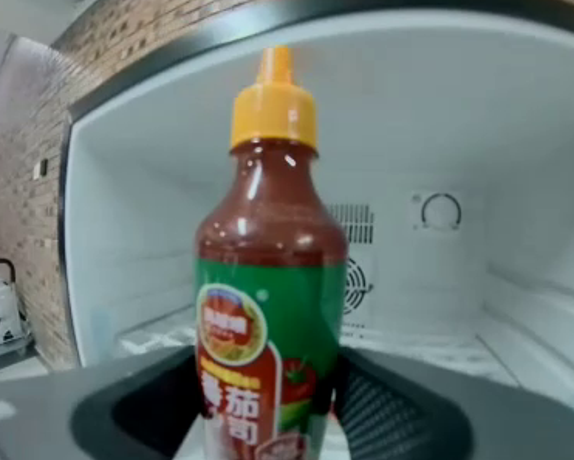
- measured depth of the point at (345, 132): 15.8 cm
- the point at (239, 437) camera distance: 6.3 cm
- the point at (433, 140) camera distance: 15.1 cm
